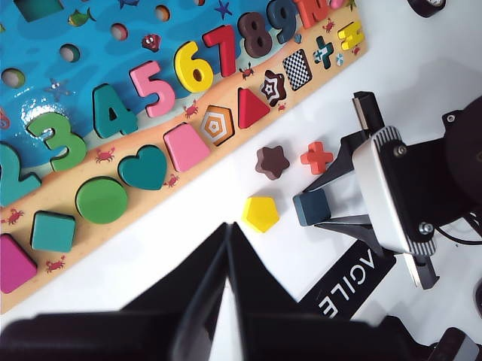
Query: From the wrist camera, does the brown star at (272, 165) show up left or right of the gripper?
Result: right
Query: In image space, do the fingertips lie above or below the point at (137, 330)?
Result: above
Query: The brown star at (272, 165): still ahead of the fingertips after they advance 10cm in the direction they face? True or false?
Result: true
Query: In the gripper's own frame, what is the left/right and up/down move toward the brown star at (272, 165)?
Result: 2.2cm to the right / 5.5cm down
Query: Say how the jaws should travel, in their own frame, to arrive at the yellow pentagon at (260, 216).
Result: 1.1cm to the right / 9.1cm down / 15.5cm forward
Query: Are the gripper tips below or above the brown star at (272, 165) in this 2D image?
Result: below
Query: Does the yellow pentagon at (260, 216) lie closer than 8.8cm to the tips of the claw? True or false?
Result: false
